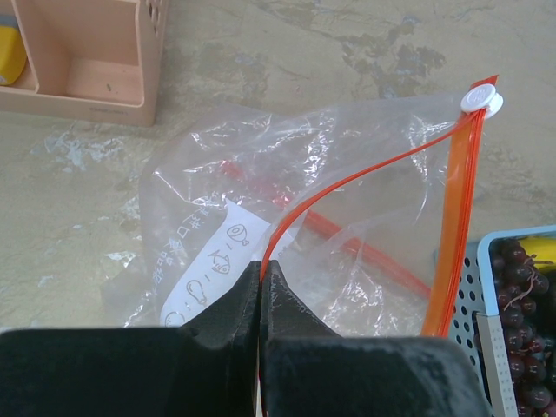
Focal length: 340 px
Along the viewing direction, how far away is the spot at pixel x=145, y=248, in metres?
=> 0.305 metres
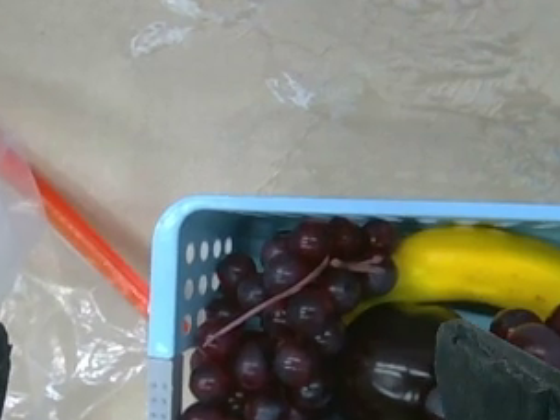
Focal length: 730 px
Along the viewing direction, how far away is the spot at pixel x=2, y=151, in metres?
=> 0.383 metres
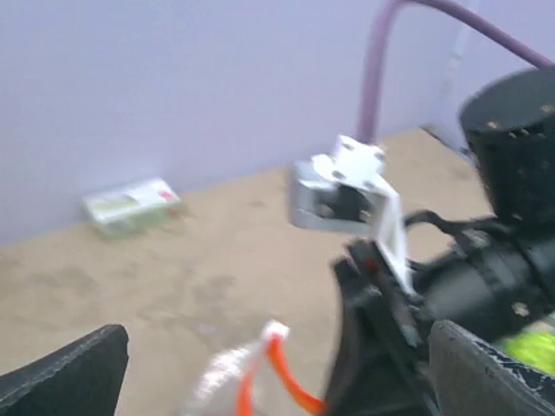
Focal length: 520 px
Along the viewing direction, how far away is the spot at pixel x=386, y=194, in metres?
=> 0.226 metres
